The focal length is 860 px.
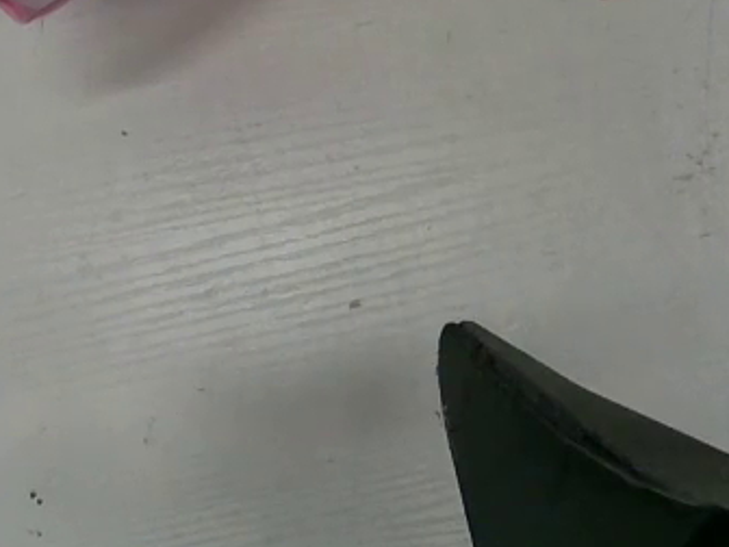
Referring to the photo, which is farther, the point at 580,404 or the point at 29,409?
the point at 29,409

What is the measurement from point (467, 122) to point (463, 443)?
0.466 ft

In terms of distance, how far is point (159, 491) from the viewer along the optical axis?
0.838 ft

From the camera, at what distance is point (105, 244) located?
259 millimetres

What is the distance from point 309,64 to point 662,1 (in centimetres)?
10.6

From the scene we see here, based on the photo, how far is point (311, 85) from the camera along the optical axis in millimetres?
263

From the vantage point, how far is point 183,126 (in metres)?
0.26

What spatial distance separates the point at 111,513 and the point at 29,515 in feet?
0.09

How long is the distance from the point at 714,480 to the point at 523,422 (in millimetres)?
28

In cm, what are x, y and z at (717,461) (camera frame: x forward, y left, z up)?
(9.5, -3.6, -1.9)

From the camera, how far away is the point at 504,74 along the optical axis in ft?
0.87

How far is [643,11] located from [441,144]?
0.07m

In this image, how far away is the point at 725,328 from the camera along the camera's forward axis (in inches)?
10.30

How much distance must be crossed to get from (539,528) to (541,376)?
21 millimetres

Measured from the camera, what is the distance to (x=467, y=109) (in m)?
0.26

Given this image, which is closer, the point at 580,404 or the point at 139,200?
the point at 580,404

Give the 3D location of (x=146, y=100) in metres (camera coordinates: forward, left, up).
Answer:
(0.262, 0.068, 0.054)

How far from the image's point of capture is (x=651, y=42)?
26.6cm

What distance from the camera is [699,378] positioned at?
0.26 meters

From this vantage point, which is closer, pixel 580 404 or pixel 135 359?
pixel 580 404

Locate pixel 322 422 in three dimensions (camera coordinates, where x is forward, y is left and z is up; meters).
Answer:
(0.257, 0.013, -0.044)
